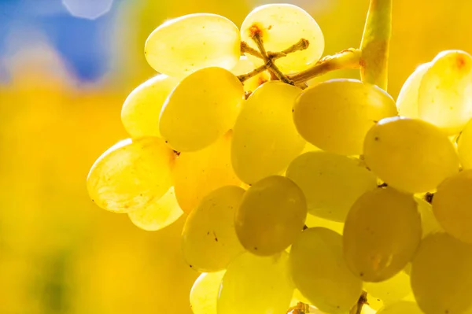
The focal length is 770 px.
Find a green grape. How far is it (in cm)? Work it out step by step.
Pixel: (341, 114)
Endpoints: (295, 123), (394, 102)
Size in pixels = √((394 - 295)² + (123 - 102)²) = 101 px
True size ≈ 2.3 cm
Distance from the camera = focal length × true size / size in pixels = 770 × 2.3 / 101 = 17.5 cm
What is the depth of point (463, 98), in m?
0.19
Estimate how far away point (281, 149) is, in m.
0.18
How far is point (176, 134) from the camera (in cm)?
19.5
